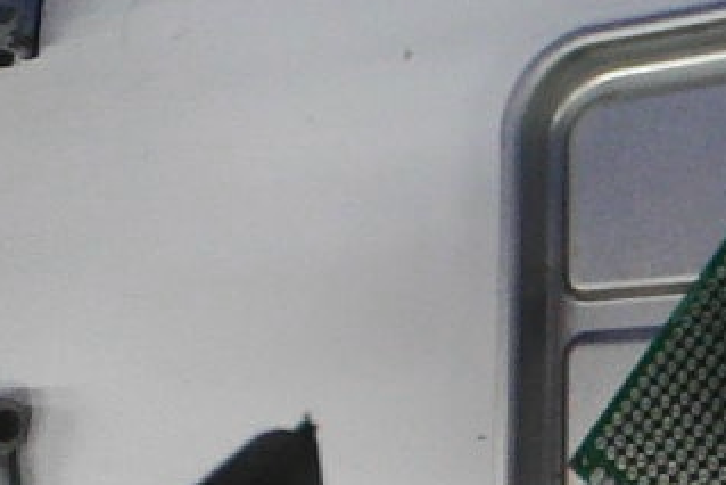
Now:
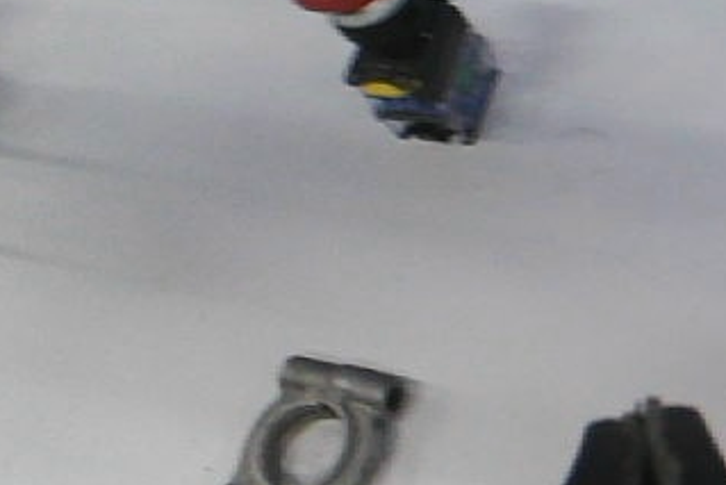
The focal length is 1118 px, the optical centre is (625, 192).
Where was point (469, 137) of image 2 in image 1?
[32, 48]
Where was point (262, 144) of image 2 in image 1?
out of view
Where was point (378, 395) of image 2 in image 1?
out of view
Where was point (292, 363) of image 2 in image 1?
out of view
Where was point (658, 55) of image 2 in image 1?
out of view
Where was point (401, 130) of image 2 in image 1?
out of view
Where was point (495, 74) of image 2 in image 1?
out of view
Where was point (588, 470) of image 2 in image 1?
on the gripper
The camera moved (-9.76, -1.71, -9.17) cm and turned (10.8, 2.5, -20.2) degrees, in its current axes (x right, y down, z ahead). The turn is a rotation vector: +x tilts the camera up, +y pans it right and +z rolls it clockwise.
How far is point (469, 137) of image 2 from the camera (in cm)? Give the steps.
In image 1: (32, 48)
Lens distortion: small
Corrected for the turn = (32, 48) rotated by (-10.8, -2.5, 20.2) degrees = (34, 50)
Disparity in x = 34 − 469 = -435 px
Pixels from centre = 34 − 625 = -591 px
Depth = (focal length × move right − pixels from centre × move ahead) ÷ disparity = (1118 × (-9.76) − (-591) × (-9.17)) ÷ (-435) = (-10911.68 − 5419.47) ÷ (-435) = -16331.15 ÷ (-435) = 37.5 cm
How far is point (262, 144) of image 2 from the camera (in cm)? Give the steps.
In image 1: out of view, so can't triangulate
Depth by eye ≈ 40.5 cm
